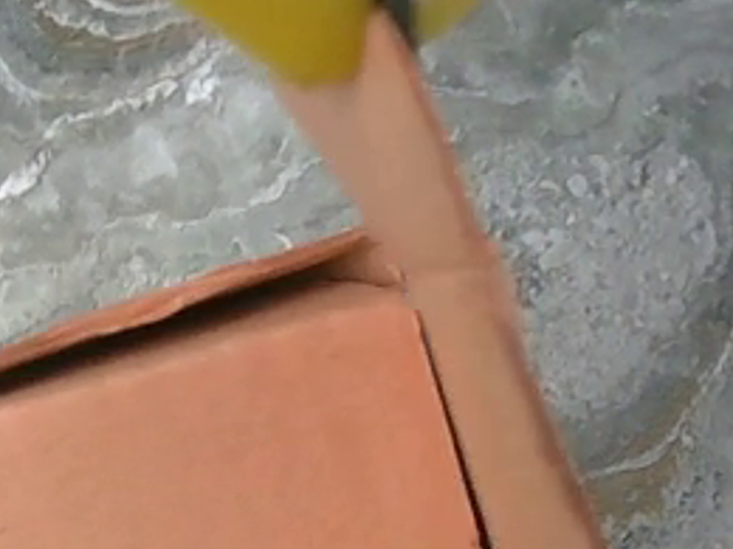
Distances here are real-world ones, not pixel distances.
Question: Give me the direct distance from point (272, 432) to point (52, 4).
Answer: 5.1 inches

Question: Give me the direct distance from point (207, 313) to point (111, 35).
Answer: 4.6 inches

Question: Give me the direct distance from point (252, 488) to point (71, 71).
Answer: 5.0 inches

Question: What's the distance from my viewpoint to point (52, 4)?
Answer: 7.2 inches

